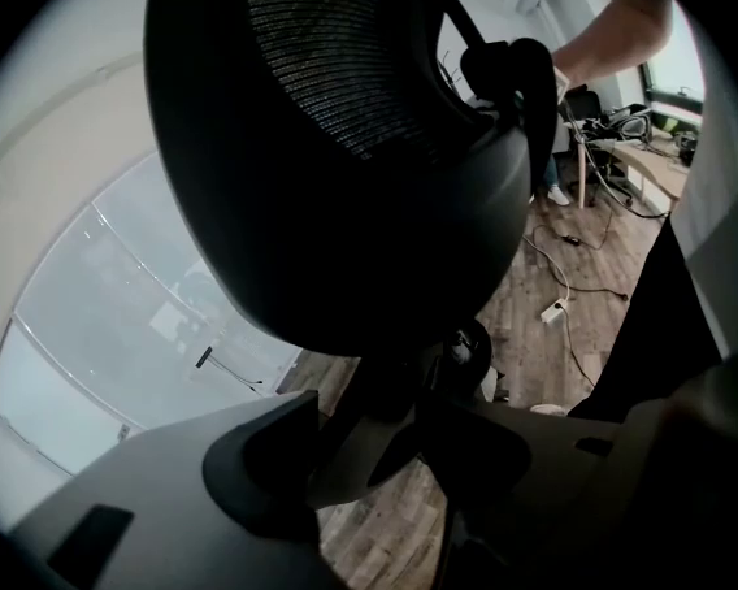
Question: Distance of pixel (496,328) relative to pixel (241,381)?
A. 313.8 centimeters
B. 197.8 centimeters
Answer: B

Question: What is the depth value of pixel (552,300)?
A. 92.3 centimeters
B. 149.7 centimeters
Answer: A

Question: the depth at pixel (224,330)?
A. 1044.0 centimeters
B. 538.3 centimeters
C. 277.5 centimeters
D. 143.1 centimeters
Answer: D

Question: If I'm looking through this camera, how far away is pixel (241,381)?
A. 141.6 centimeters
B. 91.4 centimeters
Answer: A

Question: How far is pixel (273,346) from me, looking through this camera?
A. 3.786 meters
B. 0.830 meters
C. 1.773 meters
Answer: C

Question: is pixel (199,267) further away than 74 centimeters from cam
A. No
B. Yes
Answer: B

